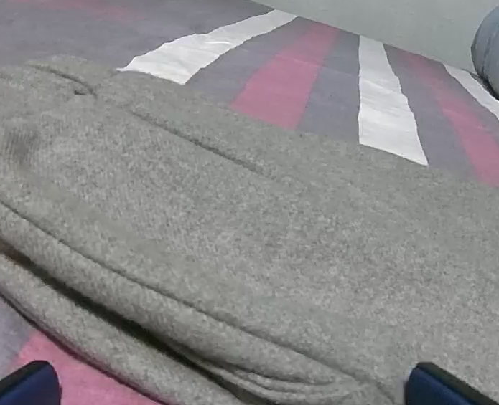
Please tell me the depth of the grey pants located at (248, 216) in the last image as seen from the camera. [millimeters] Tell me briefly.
Estimated at 189 mm.

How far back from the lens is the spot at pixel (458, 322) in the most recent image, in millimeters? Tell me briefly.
Roughly 176 mm from the viewpoint.

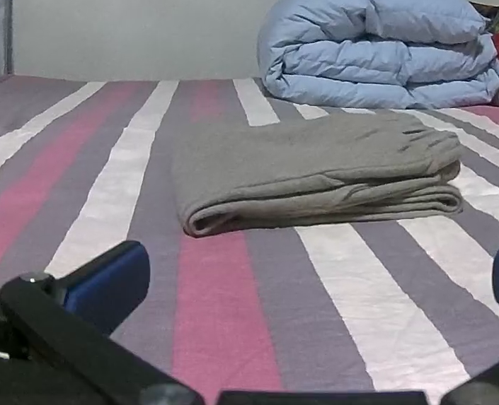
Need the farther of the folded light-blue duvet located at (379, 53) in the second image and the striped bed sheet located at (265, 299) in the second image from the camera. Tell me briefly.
It would be the folded light-blue duvet.

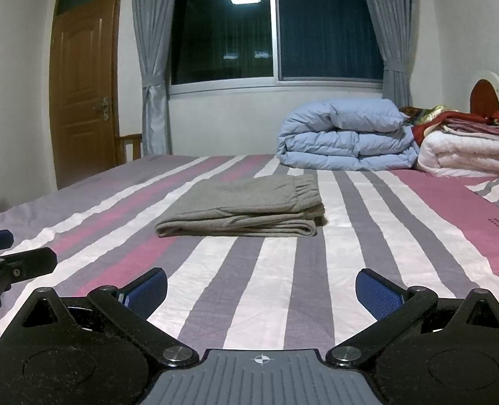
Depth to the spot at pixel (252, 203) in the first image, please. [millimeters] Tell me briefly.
195 mm from the camera.

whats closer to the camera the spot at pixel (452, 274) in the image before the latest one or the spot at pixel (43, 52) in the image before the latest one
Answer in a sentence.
The spot at pixel (452, 274) in the image before the latest one is the nearer one.

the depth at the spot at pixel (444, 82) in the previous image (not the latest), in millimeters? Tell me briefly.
I'd say 1043 mm.

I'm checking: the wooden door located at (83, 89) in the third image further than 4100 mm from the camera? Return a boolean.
false

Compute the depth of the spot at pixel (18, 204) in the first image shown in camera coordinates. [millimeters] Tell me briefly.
142 mm.

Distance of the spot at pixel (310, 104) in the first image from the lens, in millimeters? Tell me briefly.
About 420 mm from the camera.

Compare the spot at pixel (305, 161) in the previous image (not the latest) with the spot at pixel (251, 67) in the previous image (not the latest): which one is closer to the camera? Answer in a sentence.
The spot at pixel (305, 161) in the previous image (not the latest) is nearer.

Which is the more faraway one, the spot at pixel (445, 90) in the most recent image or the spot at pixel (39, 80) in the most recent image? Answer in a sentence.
The spot at pixel (39, 80) in the most recent image is further away.

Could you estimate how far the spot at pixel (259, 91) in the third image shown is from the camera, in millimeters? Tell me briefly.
Maybe 1763 mm.

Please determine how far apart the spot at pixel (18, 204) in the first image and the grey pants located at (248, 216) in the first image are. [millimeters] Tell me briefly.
About 80 mm, straight-line.

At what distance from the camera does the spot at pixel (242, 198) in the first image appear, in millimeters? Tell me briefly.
I'd say 195 mm.

